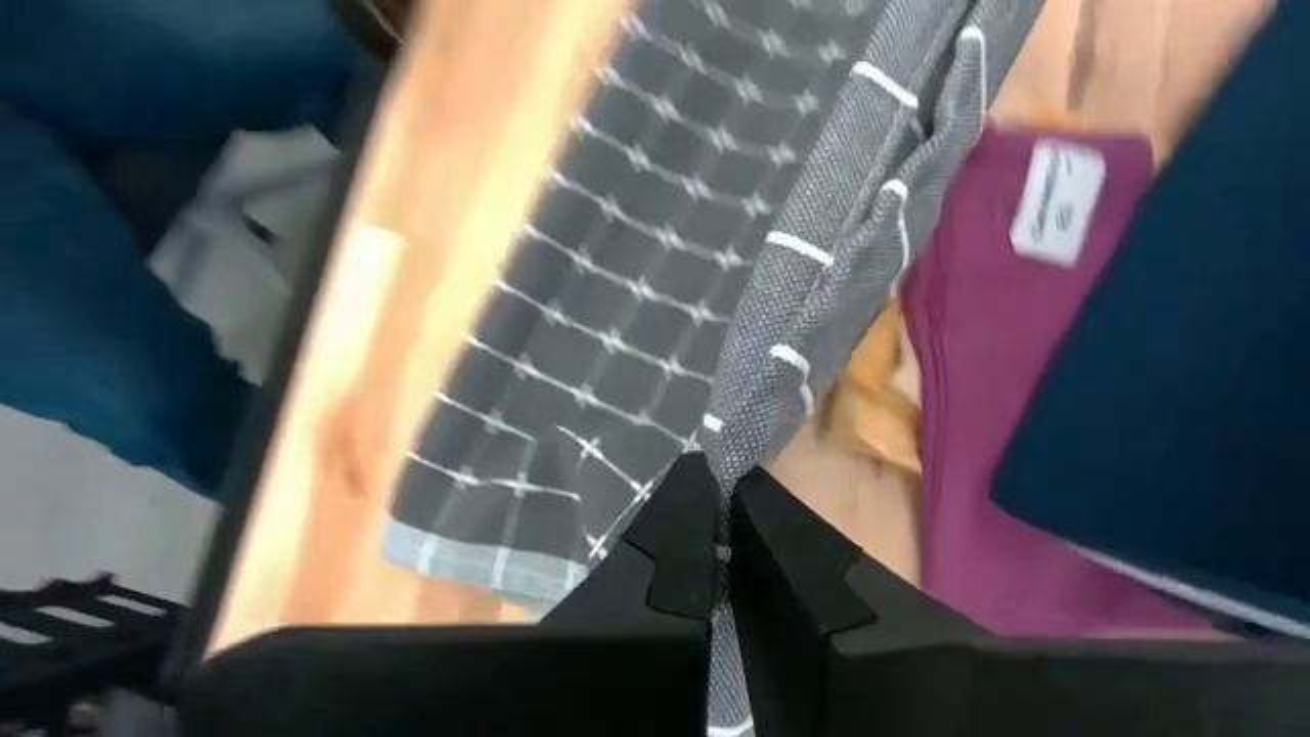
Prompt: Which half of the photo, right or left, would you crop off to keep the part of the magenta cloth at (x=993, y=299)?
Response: Left

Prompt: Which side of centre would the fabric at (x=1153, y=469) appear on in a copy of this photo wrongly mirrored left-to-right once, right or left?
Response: Left

